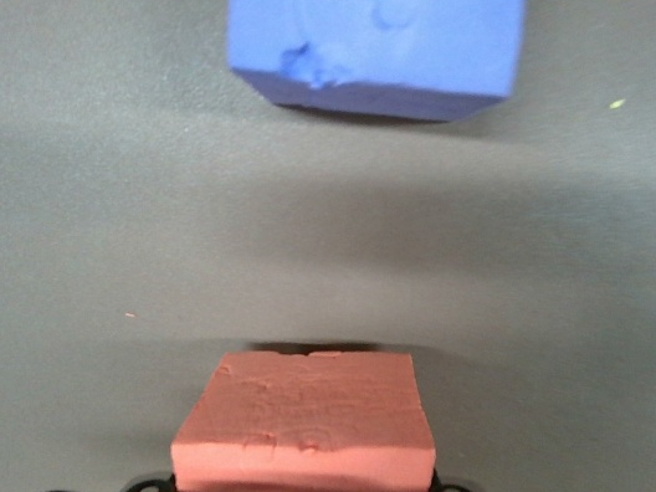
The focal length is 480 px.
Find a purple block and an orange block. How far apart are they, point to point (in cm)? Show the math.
Purple block: pixel (401, 50), depth ~ 10.1 cm
Orange block: pixel (305, 454), depth ~ 11.4 cm
Gap in the image plane ~ 9.2 cm
Depth gap = 11.4 - 10.1 = 1.3 cm
Total distance = sqrt(gap in the image plane**2 + depth gap**2) = sqrt(9.2**2 + 1.3**2) = 9.3 cm
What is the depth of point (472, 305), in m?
0.174
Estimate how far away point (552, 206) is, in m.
0.165
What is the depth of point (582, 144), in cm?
16.1
